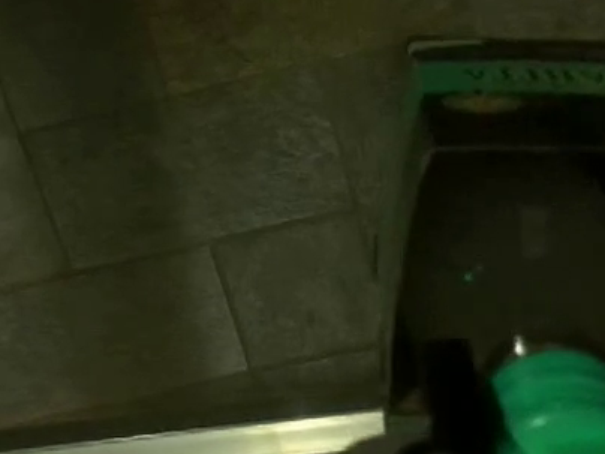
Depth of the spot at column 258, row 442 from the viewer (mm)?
367 mm.
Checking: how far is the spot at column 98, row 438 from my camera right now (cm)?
37.0 cm.
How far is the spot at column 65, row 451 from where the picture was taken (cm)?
36.9 cm.
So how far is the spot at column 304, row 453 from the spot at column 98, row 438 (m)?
0.070 m.
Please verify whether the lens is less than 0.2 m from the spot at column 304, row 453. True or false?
False.
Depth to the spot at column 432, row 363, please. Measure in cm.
15.4 cm.
